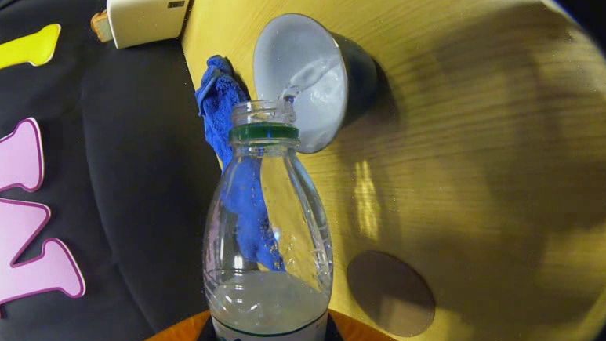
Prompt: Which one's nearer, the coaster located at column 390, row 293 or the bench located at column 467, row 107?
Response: bench

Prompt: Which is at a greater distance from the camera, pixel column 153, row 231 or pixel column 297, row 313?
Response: pixel column 153, row 231

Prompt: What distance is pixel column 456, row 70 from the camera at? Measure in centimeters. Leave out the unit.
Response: 9.8

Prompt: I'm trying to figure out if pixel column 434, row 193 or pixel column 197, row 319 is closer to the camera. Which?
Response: pixel column 197, row 319

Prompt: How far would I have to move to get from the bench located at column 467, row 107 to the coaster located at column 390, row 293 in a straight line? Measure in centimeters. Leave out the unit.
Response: 16.7

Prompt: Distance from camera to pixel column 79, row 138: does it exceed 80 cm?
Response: No.

